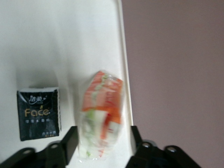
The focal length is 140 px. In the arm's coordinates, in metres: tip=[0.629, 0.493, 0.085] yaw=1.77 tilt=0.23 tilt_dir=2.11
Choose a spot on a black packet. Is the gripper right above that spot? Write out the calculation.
Black packet: at (38, 114)
Where the gripper would land: (105, 130)
Error right in the image ≈ -0.088 m
Error up in the image ≈ 0.010 m
Image right, in the arm's axes = (cos(yaw), sin(yaw)) = (cos(1.77), sin(1.77)) = (-0.198, 0.980)
Image up, in the arm's axes = (-sin(yaw), cos(yaw)) = (-0.980, -0.198)
Move = error right · image right + error up · image up = -0.088 · (-0.198, 0.980) + 0.010 · (-0.980, -0.198) = (0.008, -0.088) m
New position = tip + move = (0.629, 0.493) + (0.008, -0.088) = (0.637, 0.405) m
Length of the move = √(0.008² + (-0.088)²) = 0.088 m
Lined up (within 0.02 m)? 0.088 ≥ 0.02, so no
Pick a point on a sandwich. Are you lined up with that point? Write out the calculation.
Sandwich: at (101, 117)
Where the gripper would land: (105, 130)
Error right in the image ≈ -0.005 m
Error up in the image ≈ 0.017 m
Image right, in the arm's axes = (cos(yaw), sin(yaw)) = (cos(1.77), sin(1.77)) = (-0.198, 0.980)
Image up, in the arm's axes = (-sin(yaw), cos(yaw)) = (-0.980, -0.198)
Move = error right · image right + error up · image up = -0.005 · (-0.198, 0.980) + 0.017 · (-0.980, -0.198) = (-0.016, -0.008) m
New position = tip + move = (0.629, 0.493) + (-0.016, -0.008) = (0.613, 0.485) m
Length of the move = √((-0.016)² + (-0.008)²) = 0.018 m
Lined up (within 0.02 m)? 0.018 < 0.02, so yes
